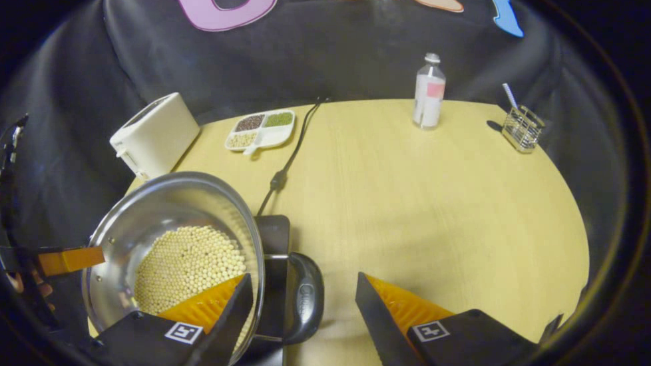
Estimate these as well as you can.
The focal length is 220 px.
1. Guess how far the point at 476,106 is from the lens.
0.516 metres
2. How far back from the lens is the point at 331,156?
0.404 metres
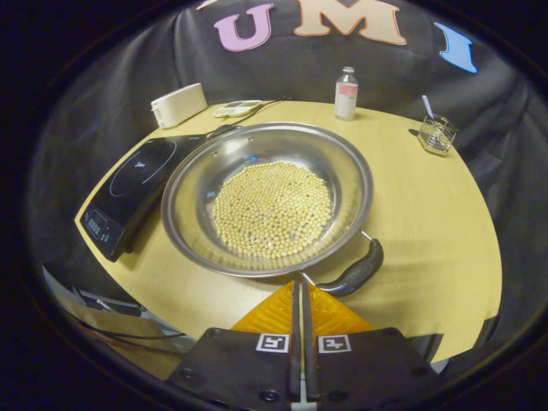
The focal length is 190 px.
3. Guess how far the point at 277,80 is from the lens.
0.575 metres
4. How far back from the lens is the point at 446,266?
0.158 metres
